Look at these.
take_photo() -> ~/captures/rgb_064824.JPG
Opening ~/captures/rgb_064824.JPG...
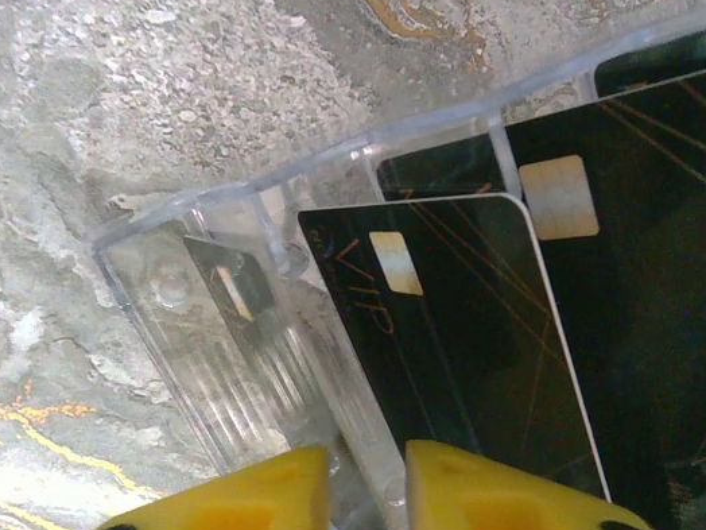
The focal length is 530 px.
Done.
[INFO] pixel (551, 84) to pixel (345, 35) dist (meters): 0.059
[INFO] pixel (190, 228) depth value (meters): 0.120
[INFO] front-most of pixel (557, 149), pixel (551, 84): pixel (557, 149)
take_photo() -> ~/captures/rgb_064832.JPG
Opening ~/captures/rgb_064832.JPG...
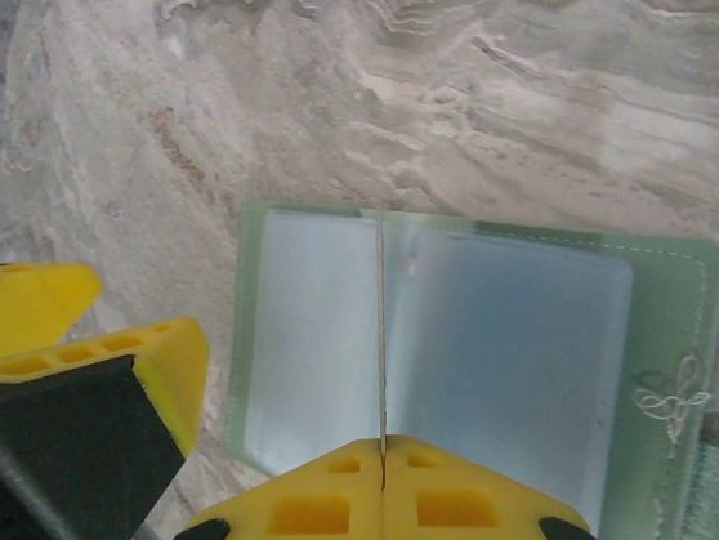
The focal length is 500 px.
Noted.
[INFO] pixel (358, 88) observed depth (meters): 0.171
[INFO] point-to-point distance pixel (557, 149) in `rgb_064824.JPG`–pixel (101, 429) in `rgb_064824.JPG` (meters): 0.113
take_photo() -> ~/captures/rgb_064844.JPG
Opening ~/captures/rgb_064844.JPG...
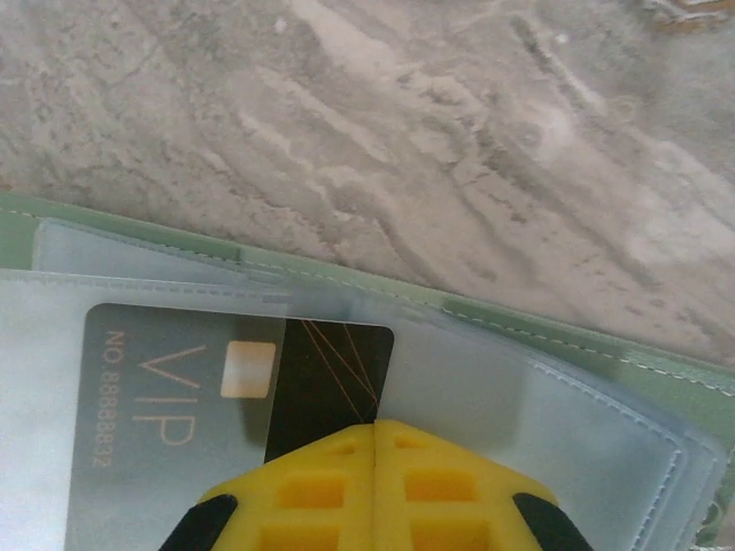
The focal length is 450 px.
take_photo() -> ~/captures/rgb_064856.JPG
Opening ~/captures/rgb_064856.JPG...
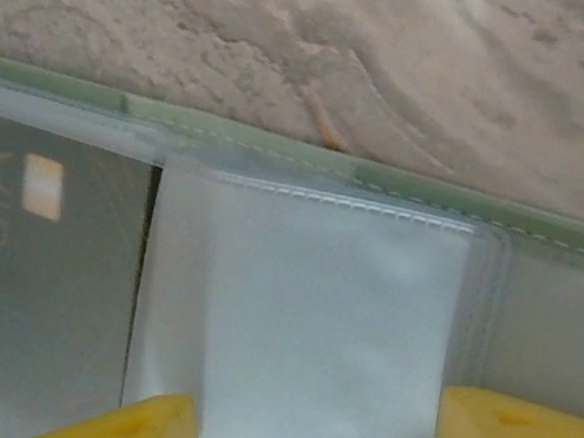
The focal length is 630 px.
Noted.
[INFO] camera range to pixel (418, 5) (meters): 0.089
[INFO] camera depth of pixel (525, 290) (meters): 0.090
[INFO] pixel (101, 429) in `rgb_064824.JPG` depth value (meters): 0.121
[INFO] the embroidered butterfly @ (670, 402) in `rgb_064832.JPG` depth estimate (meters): 0.106
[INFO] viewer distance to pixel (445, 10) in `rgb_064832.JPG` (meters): 0.148
